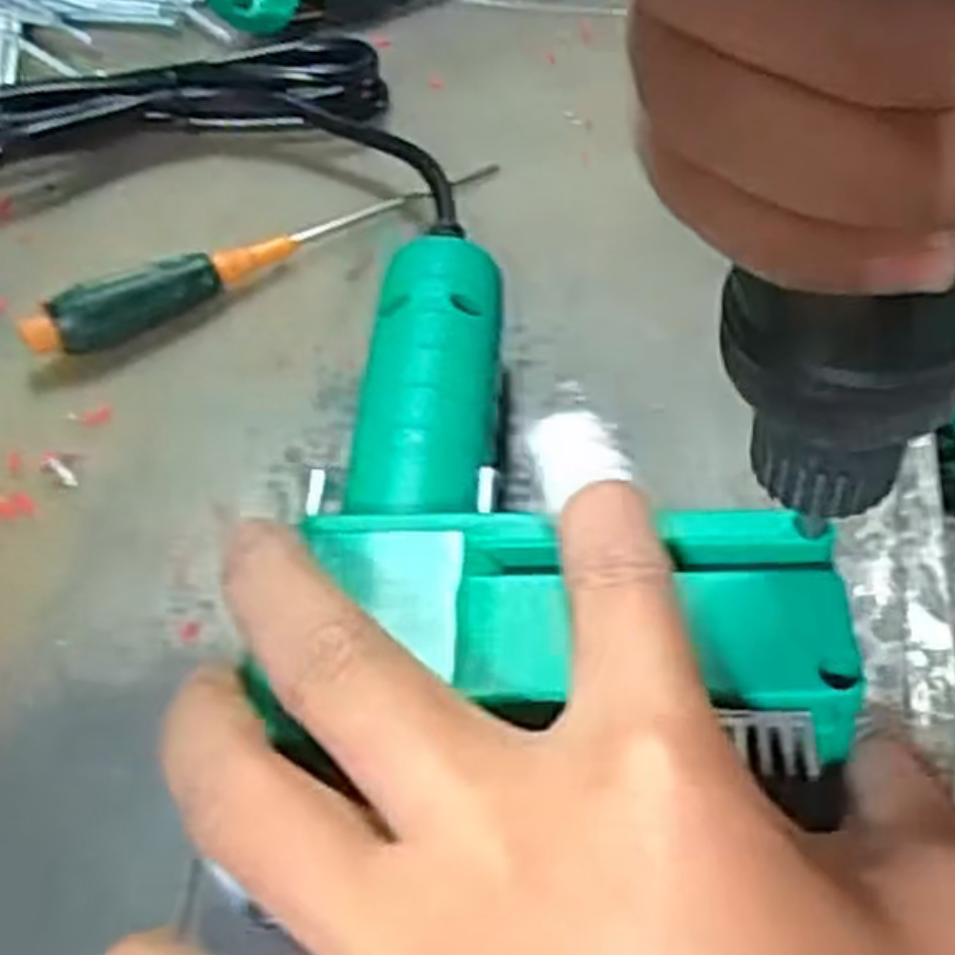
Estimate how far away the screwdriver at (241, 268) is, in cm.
35.7
